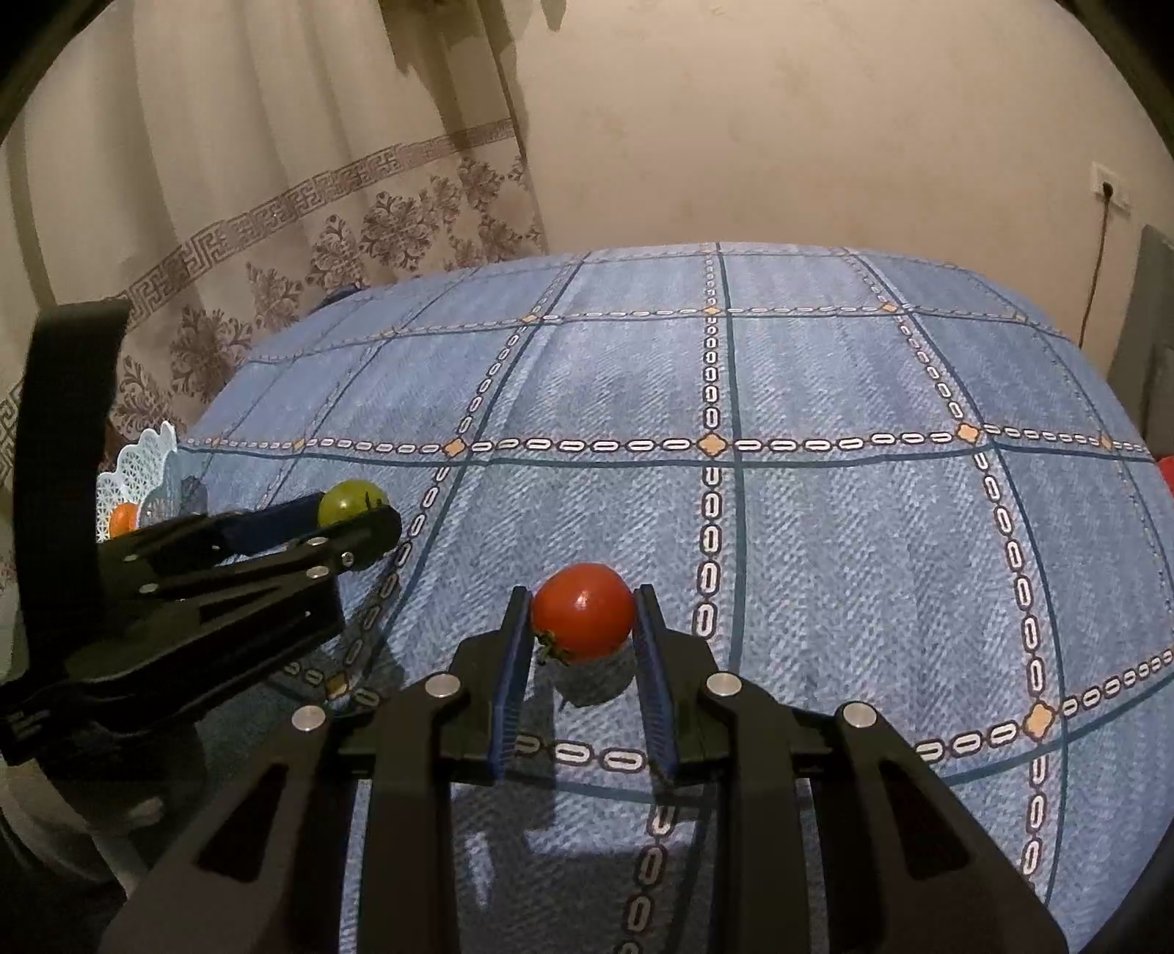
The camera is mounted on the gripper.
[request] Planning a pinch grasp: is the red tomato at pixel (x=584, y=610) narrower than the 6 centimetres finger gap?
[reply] yes
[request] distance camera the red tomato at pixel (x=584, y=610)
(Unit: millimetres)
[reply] 107
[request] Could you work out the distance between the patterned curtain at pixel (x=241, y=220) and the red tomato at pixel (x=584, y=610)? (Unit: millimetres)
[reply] 650
